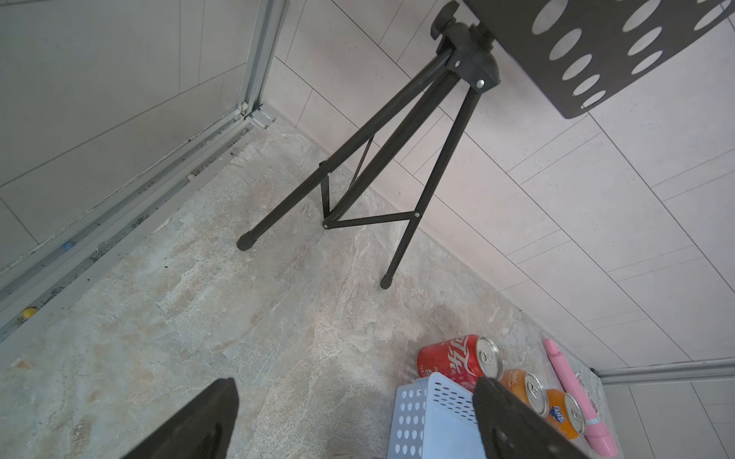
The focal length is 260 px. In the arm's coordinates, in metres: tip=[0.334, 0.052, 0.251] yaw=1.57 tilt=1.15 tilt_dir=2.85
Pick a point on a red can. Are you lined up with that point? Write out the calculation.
Red can: at (465, 357)
Spot straight below the gripper: (231, 413)
Error right in the picture ≈ 0.259 m
Error up in the picture ≈ 0.060 m
Picture right, in the arm's axes = (cos(yaw), sin(yaw)) = (cos(1.57), sin(1.57)) = (0.001, 1.000)
Picture up, in the arm's axes = (-sin(yaw), cos(yaw)) = (-1.000, 0.001)
Move = error right × picture right + error up × picture up = 0.259 × (0.001, 1.000) + 0.060 × (-1.000, 0.001) = (-0.060, 0.259) m
Target = tip + move = (0.334, 0.052) + (-0.060, 0.259) = (0.274, 0.311) m
Distance to move = √((-0.060)² + 0.259²) = 0.266 m
Lined up (within 0.02 m)? 0.266 ≥ 0.02, so no
